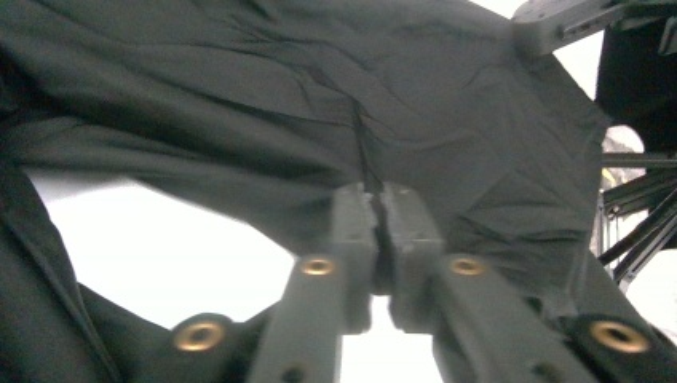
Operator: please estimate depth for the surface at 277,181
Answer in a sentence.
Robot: The surface at 277,181 sits about 13.2 cm away.
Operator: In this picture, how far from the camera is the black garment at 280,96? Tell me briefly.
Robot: About 15.9 cm from the camera.
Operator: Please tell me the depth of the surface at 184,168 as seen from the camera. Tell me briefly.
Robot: Approximately 11.7 cm.
